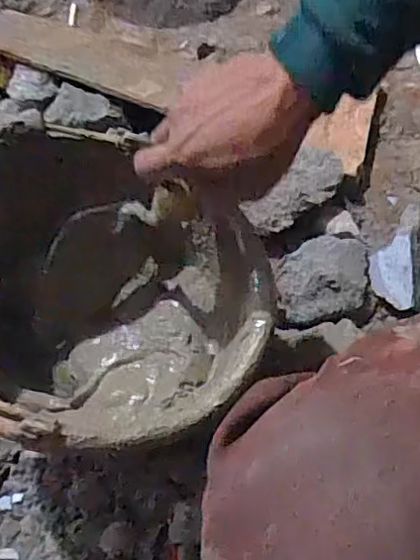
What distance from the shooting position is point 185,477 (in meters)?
0.59

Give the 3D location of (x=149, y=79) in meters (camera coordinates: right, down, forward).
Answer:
(-0.072, -0.257, 0.832)

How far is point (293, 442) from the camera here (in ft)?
0.64

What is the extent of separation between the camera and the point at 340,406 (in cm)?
20.8

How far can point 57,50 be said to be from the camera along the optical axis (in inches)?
35.24

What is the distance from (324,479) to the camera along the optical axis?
0.581ft

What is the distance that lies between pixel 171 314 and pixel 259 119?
0.759 ft

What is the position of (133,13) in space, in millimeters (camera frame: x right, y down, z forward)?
(-105, -393, 967)

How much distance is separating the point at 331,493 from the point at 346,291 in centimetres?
49.4

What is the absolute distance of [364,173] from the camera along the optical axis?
769 mm

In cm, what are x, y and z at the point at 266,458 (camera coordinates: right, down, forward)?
(2.0, 6.1, 19.1)

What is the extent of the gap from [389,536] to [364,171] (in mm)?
659

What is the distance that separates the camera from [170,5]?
975 mm

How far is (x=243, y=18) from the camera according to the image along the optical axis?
0.98m

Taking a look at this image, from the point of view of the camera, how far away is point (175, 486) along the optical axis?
0.59 m
